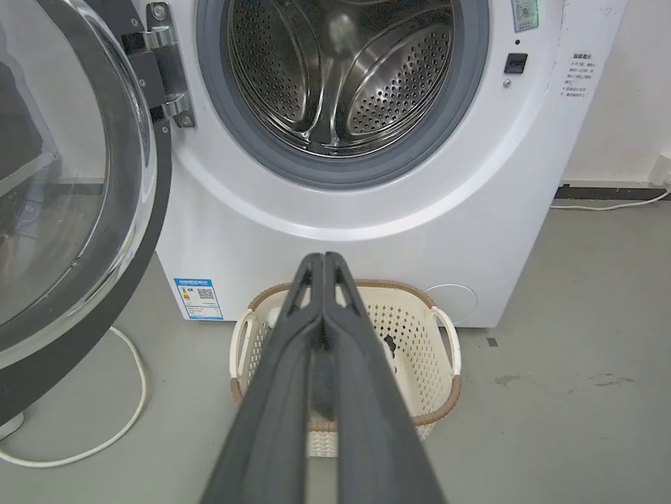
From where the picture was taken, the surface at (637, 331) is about 67.8 cm away.
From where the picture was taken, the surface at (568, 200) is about 105.2 cm away.
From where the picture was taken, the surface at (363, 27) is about 68.5 cm away.
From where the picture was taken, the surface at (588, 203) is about 104.0 cm away.
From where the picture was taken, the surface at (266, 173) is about 49.4 cm away.
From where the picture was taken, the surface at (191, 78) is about 41.6 cm away.
